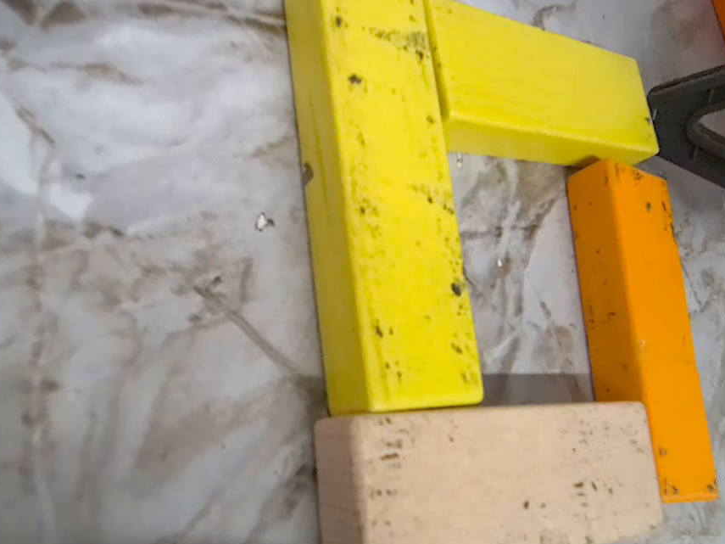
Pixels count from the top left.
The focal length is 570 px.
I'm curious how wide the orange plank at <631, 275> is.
It's about 30 millimeters across.
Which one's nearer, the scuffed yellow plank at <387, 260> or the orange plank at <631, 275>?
The scuffed yellow plank is nearer the lens.
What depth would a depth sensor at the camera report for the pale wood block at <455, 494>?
Around 106 millimeters.
